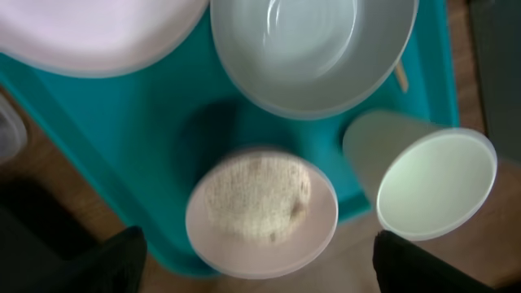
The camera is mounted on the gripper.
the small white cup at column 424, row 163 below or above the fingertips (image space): above
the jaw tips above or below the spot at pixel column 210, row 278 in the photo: above
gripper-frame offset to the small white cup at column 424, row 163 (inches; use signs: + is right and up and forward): [+4.9, -1.1, +4.0]
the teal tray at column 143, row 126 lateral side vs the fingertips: left
